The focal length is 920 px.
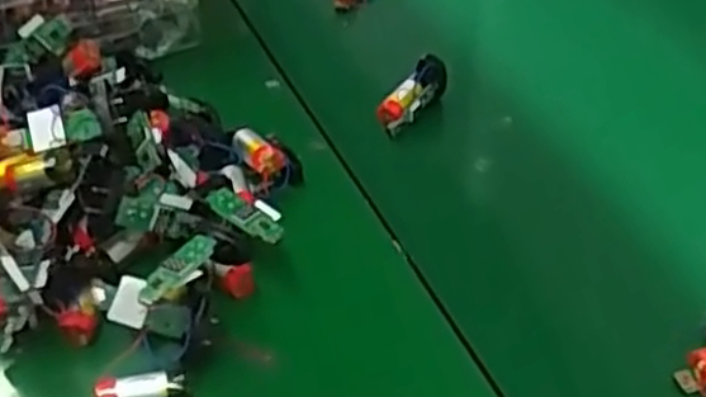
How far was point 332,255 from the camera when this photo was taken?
0.700 m

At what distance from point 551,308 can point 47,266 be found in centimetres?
56.6

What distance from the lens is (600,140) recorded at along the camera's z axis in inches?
33.09

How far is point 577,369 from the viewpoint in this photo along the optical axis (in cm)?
85.4

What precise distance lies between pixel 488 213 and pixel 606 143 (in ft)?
0.422

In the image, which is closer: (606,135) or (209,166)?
(209,166)

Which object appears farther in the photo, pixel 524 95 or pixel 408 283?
pixel 524 95

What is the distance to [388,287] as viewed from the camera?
70.7 centimetres

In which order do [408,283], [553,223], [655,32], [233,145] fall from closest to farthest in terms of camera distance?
[233,145]
[408,283]
[655,32]
[553,223]

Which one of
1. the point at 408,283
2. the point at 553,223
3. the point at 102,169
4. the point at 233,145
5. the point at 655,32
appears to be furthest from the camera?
the point at 553,223

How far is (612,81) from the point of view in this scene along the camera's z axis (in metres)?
0.818

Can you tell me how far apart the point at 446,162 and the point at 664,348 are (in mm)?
263

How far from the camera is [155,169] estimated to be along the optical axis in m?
0.465

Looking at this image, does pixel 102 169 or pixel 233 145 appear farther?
pixel 233 145

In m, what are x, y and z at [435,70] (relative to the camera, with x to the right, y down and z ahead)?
(0.050, -0.077, 0.550)

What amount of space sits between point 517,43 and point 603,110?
10.0 cm

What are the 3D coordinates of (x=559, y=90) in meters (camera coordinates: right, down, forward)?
(0.190, -0.099, 0.835)

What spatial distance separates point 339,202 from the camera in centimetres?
69.1

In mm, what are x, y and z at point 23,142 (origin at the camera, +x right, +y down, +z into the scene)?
(-158, -27, 446)

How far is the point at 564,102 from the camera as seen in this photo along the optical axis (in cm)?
83.6

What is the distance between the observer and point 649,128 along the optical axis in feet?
2.693

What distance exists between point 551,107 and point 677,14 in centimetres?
13.8

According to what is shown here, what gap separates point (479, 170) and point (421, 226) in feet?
0.254
